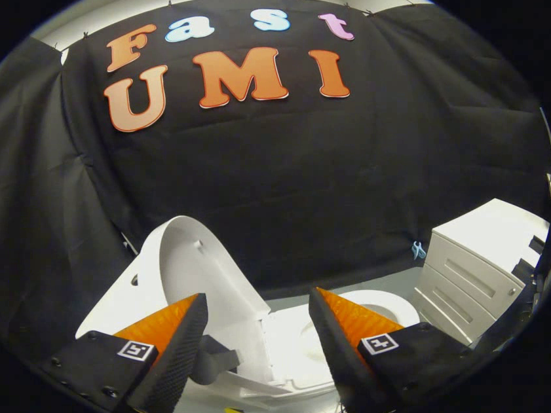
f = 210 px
- How do the surface at 297,144 and the small light-blue clip at 418,250 compare, which is closer to the camera? Use a full sentence.
- Of the surface at 297,144 and the small light-blue clip at 418,250, nearest the camera position is the surface at 297,144.
- Estimate how far from the lens the surface at 335,215 is. I need it in mm. Use a full sentence.
- From the viewpoint of this photo, the surface at 335,215 is 1032 mm away.
- Which is nearer to us in this shot, the surface at 103,250 or the surface at 416,247? Use a full sentence.
- In the depth comparison of the surface at 103,250 and the surface at 416,247, the closer one is the surface at 103,250.
- which is deeper the surface at 86,207 or the surface at 137,207
Use a full sentence.
- Of the two, the surface at 86,207 and the surface at 137,207, the farther is the surface at 137,207.
- What is the depth value of the surface at 173,187? I need it in mm. Use a full sentence.
- Seen from the camera, the surface at 173,187 lies at a depth of 882 mm.
